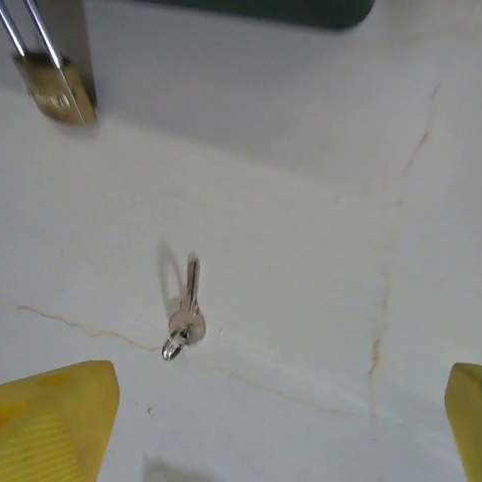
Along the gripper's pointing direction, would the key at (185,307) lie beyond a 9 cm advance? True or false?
False.
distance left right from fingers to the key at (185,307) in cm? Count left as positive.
4.0
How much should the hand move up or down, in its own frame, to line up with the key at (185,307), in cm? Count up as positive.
-2.4
